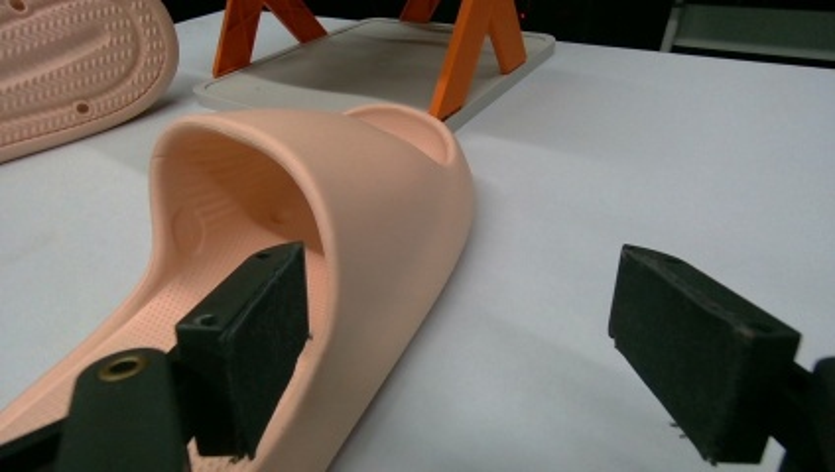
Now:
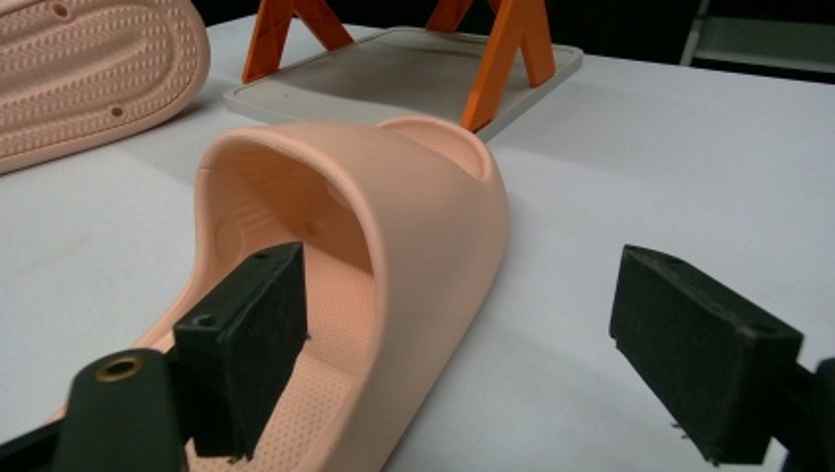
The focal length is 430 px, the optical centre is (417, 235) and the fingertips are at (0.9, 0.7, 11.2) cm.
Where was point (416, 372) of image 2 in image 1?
[375, 352]
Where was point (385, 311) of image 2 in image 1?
[337, 292]
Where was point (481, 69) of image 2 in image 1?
[448, 57]
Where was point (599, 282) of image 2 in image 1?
[567, 263]
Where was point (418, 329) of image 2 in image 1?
[375, 310]
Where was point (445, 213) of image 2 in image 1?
[403, 196]
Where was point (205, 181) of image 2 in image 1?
[159, 170]
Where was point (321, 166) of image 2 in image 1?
[269, 149]
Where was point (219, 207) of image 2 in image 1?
[175, 197]
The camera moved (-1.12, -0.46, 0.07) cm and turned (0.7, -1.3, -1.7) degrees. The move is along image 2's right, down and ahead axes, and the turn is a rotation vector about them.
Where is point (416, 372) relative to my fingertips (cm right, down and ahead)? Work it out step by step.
Same point in image 1: (375, 352)
Lens distortion: small
Corrected for the turn = (375, 352) rotated by (-0.7, 1.3, 1.7) degrees = (381, 356)
Shift in x = 381 - 416 = -35 px
Pixels from centre = 381 - 417 = -36 px
Depth = (focal length * move right - pixels from centre * move ahead) / shift = (430 * (-1.12) - (-36) * 0.07) / (-35) = (-481.6 - (-2.52)) / (-35) = -479.08 / (-35) = 13.7 cm
Right of the camera = (x - centre x) * depth / focal length = (416 - 417) * 13.7 / 430 = 0.0 cm
Down from the camera = (y - centre y) * depth / focal length = (372 - 235) * 13.7 / 430 = 4.4 cm
Offset = (right, down, depth) - fingertips = (0.0, 4.4, 13.7) - (0.9, 0.7, 11.2) = (-0.9, 3.7, 2.5) cm
Would closing now pinch that exact spot? no
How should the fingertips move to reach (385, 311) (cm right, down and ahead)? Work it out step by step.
Same point in image 1: (337, 292)
Lens distortion: small
Corrected for the turn = (337, 292) rotated by (-0.7, 1.3, 1.7) degrees = (345, 295)
Shift in x = 345 - 385 = -40 px
Pixels from centre = 345 - 417 = -72 px
Depth = (focal length * move right - pixels from centre * move ahead) / shift = (430 * (-1.12) - (-72) * 0.07) / (-40) = (-481.6 - (-5.04)) / (-40) = -476.56 / (-40) = 11.9 cm
Right of the camera = (x - centre x) * depth / focal length = (385 - 417) * 11.9 / 430 = -0.9 cm
Down from the camera = (y - centre y) * depth / focal length = (311 - 235) * 11.9 / 430 = 2.1 cm
Offset = (right, down, depth) - fingertips = (-0.9, 2.1, 11.9) - (0.9, 0.7, 11.2) = (-1.8, 1.4, 0.7) cm
Would closing now pinch that exact spot? maybe
